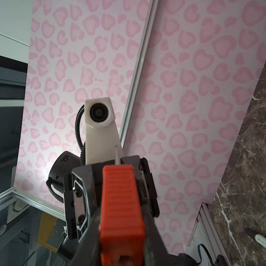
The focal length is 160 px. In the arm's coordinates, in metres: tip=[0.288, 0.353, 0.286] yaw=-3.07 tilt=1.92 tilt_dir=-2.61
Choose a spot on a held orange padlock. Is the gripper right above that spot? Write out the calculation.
Held orange padlock: pixel (121, 205)
Spot straight below the gripper: (119, 216)
Error right in the picture ≈ 0.002 m
Error up in the picture ≈ -0.020 m (measured parallel to the ground, though from here the point appears above the landing spot)
Picture right, in the arm's axes = (cos(yaw), sin(yaw)) = (cos(-3.07), sin(-3.07)) = (-0.997, -0.072)
Picture up, in the arm's axes = (-sin(yaw), cos(yaw)) = (0.072, -0.997)
Move = error right × picture right + error up × picture up = 0.002 × (-0.997, -0.072) + (-0.020) × (0.072, -0.997) = (-0.003, 0.020) m
Goal = tip + move = (0.288, 0.353) + (-0.003, 0.020) = (0.285, 0.373) m
Length of the move = √((-0.003)² + 0.020²) = 0.02022 m
Lined up (within 0.02 m)? 0.02022 ≥ 0.02, so no
